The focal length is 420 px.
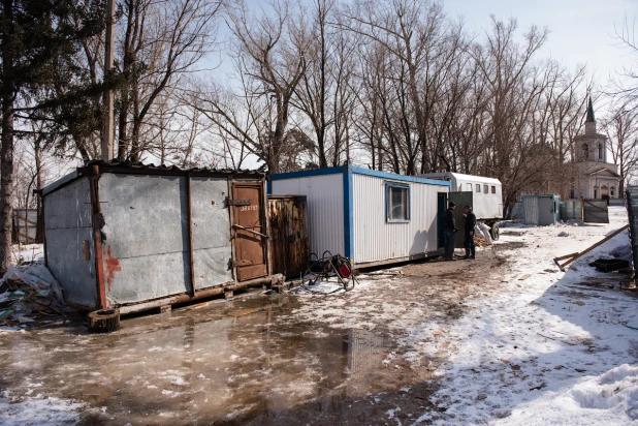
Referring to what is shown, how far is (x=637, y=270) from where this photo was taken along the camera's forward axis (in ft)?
27.9

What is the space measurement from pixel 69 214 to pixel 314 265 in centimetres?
572

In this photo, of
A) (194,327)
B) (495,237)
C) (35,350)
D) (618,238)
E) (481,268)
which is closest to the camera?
(35,350)

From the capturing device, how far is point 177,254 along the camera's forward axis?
303 inches

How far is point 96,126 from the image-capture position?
1205 centimetres

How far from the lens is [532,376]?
4.50m

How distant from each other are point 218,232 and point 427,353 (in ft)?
15.5

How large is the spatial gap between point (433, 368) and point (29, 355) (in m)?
4.99

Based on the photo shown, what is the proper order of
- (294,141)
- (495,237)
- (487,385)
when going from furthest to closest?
(294,141) > (495,237) > (487,385)

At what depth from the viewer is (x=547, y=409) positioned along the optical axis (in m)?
3.49

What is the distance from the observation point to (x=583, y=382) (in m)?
4.01

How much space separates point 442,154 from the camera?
29250 mm

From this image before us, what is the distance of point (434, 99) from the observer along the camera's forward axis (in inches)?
1057

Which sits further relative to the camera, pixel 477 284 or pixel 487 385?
pixel 477 284

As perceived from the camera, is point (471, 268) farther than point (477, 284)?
Yes

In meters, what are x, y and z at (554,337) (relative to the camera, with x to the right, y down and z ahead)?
(3.24, 1.71, 5.82)

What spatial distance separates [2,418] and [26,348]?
226 centimetres

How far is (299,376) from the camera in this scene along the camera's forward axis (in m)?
4.64

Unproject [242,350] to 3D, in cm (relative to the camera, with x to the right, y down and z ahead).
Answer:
(-101, 179, 555)

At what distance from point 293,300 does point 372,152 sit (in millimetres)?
23812

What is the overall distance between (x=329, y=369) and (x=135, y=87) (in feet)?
49.3

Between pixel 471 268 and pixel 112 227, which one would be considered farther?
pixel 471 268

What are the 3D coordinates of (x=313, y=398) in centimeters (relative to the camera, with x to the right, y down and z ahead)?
(-6, 180, 411)
